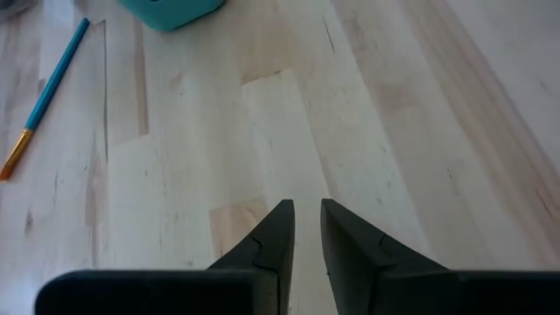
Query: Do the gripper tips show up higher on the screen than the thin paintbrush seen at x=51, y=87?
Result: no
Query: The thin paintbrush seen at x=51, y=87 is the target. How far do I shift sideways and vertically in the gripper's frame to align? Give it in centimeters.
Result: left: 24.7 and up: 2.8
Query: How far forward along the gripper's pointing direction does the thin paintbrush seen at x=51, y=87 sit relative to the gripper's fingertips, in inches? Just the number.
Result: 7.7
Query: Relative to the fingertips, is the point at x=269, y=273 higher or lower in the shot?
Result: lower
